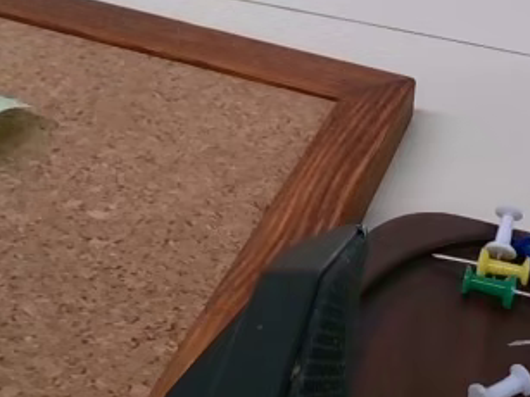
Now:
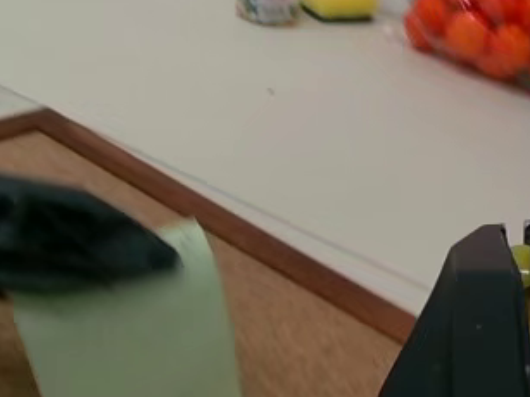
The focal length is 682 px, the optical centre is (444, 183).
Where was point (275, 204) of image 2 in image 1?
out of view
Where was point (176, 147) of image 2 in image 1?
out of view
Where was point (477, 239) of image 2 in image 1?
on the gripper
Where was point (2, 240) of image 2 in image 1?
out of view
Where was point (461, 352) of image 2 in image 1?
on the gripper
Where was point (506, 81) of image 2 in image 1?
out of view
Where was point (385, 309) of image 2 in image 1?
out of view
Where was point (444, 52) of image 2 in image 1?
out of view
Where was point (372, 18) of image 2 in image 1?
out of view
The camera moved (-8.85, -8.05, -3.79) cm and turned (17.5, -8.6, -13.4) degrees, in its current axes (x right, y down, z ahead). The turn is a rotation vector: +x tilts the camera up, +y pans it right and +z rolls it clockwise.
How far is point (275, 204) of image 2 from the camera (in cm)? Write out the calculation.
Same point in image 1: out of view, so can't triangulate
Estimated depth ~ 36.7 cm
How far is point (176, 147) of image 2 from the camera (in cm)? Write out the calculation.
Same point in image 1: out of view, so can't triangulate
Estimated depth ~ 39.6 cm
